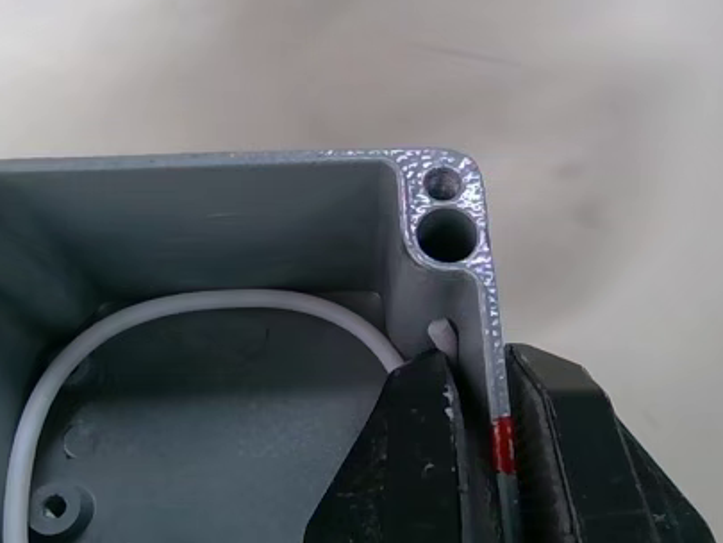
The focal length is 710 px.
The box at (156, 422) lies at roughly 106 mm from the camera.
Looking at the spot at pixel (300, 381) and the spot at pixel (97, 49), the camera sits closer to the spot at pixel (300, 381).
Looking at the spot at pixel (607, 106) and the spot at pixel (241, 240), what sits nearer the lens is the spot at pixel (241, 240).
